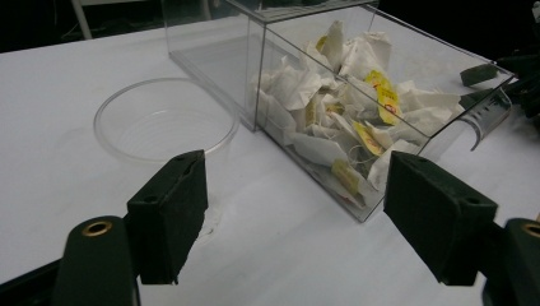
Q: What distance is pixel (194,87) from the camera at?
[A] 8.3 cm [B] 17.0 cm
A: [B] 17.0 cm
Q: How far is pixel (218,282) from me, looking through this camera?
[A] 17.7 cm [B] 11.2 cm
A: [A] 17.7 cm
Q: Nearer to camera: pixel (73,117), or pixel (349,138)?
[A] pixel (73,117) [B] pixel (349,138)
A: [B] pixel (349,138)
Q: Depth of pixel (307,196) from the viewer?
[A] 23.5 cm [B] 11.2 cm
A: [A] 23.5 cm
